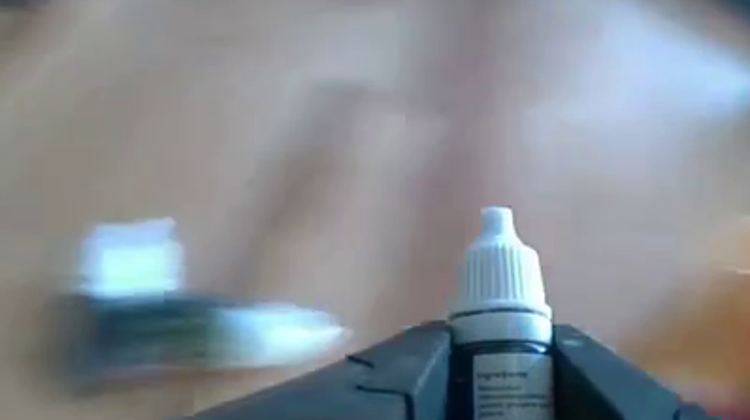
Input: gripper-frame offset to the white cap seen at (x=500, y=272)?
Output: 0.1 in to the left, 0.6 in up and 0.1 in back
